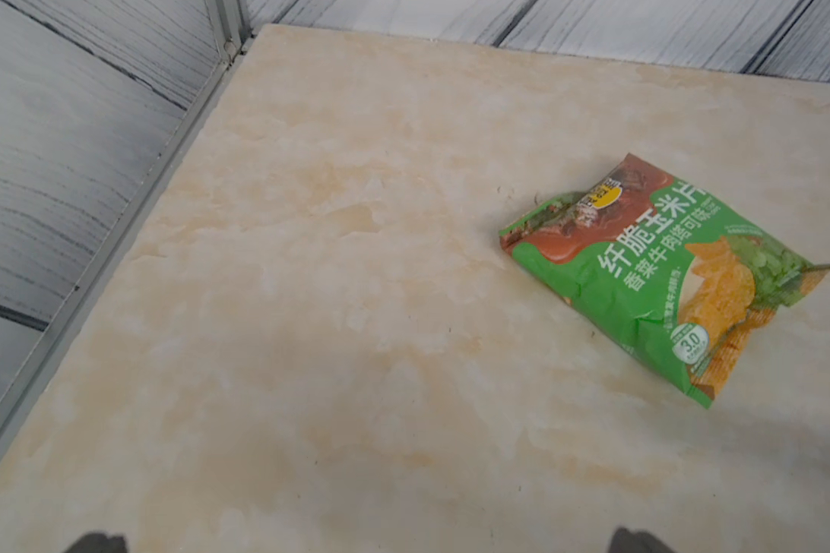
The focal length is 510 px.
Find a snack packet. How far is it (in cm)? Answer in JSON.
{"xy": [679, 279], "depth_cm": 27.9}
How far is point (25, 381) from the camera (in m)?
0.319
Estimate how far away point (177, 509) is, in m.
0.259
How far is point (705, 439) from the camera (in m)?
0.269
